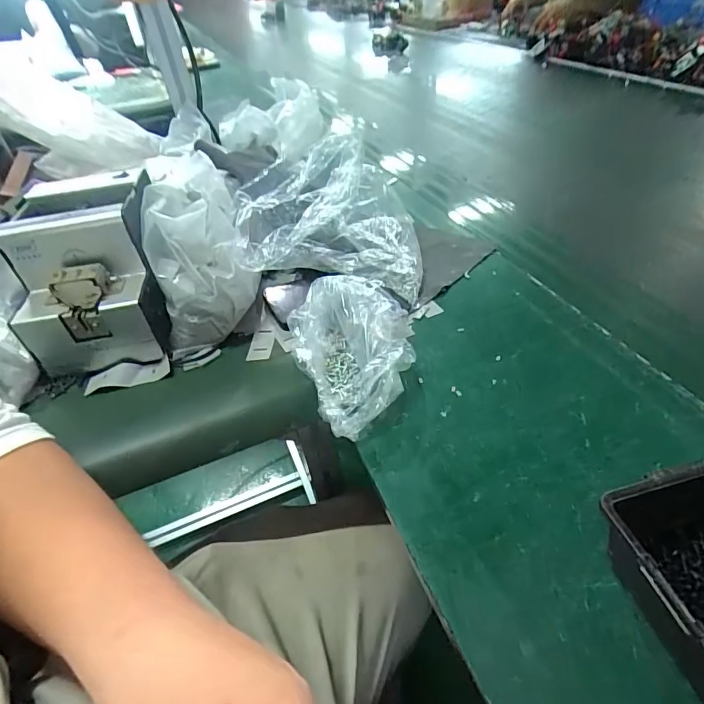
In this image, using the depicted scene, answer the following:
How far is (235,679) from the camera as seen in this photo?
201 millimetres

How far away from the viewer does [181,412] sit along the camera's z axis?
0.452 meters

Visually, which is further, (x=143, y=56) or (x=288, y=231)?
(x=143, y=56)

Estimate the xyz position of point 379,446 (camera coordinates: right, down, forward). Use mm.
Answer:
(24, 81, 396)

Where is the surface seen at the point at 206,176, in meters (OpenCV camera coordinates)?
(-0.164, -0.197, 0.516)

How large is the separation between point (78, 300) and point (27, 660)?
30.0cm

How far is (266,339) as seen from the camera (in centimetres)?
50.0

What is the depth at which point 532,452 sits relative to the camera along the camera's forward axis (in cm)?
37.7

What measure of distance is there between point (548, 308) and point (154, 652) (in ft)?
1.531

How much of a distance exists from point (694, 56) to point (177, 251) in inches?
51.43

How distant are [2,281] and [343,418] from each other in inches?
14.96

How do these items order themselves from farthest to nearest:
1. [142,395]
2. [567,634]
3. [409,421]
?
[142,395] → [409,421] → [567,634]

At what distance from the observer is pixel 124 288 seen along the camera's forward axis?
0.472 meters

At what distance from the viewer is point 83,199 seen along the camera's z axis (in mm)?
488

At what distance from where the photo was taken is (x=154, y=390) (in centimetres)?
46.7

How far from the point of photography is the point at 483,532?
1.090 ft

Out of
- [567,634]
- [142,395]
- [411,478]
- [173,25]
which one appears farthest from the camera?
[173,25]

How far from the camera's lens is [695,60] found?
1089 mm

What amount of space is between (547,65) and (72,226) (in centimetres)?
139.2

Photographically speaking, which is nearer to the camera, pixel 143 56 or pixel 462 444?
pixel 462 444

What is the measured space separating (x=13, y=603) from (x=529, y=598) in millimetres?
297

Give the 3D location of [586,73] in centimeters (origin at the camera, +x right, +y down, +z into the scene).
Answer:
(62.5, -74.4, 122.7)

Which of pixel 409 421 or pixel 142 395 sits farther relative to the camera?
pixel 142 395
